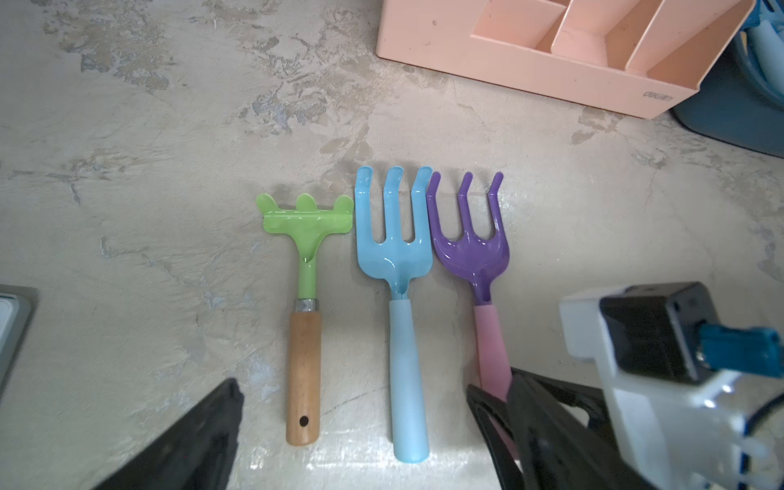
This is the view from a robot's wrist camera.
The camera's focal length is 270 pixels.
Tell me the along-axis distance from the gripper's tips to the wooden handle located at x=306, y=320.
8.7 centimeters
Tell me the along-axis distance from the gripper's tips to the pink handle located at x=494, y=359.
8.5 centimeters
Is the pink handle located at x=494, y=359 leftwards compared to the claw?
no
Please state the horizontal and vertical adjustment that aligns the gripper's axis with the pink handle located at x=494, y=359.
8.7 centimeters to the right / 8.5 centimeters down
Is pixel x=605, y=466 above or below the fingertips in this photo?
below
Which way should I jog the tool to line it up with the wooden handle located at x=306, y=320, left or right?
left
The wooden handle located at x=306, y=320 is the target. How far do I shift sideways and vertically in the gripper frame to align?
5.2 centimeters to the left / 4.9 centimeters down
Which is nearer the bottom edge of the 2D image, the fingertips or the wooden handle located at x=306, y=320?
the fingertips
